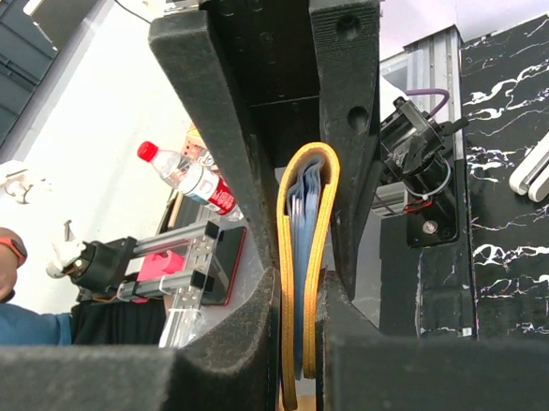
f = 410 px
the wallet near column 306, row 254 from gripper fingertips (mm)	27
